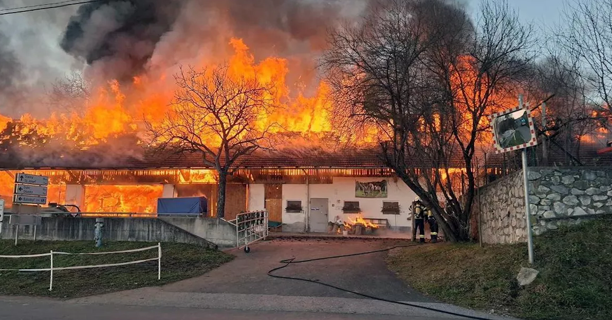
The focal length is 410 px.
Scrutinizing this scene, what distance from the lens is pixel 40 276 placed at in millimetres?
10729

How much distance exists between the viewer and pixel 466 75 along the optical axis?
12.8 meters

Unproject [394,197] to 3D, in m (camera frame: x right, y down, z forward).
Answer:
(4.94, 2.10, 22.80)

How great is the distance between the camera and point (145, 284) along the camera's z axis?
975 centimetres

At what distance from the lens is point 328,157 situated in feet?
77.9

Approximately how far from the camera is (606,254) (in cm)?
754

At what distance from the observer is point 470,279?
8.43m

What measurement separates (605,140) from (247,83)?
16.9 meters

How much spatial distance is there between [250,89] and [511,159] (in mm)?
12471

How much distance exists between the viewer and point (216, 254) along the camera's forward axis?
13532 millimetres

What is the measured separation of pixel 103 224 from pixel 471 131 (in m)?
13.6

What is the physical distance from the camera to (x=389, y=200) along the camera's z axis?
2284 centimetres

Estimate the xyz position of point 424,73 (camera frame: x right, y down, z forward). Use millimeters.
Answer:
(3738, -2716, 12959)

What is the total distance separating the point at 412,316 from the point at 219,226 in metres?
10.2

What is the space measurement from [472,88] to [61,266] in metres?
13.5

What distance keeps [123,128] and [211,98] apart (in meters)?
11.0

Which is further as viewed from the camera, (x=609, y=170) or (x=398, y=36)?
(x=398, y=36)

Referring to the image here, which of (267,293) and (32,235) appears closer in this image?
(267,293)

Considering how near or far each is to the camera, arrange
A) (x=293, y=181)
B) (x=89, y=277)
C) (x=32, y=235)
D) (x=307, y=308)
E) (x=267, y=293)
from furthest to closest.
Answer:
(x=293, y=181) > (x=32, y=235) > (x=89, y=277) > (x=267, y=293) > (x=307, y=308)

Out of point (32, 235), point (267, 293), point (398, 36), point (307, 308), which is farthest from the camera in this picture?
point (32, 235)

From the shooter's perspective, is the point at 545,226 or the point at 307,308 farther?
the point at 545,226

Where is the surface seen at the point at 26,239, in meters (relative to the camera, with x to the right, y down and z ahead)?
(-11.19, 3.17, 16.01)

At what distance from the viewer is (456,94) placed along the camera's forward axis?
497 inches
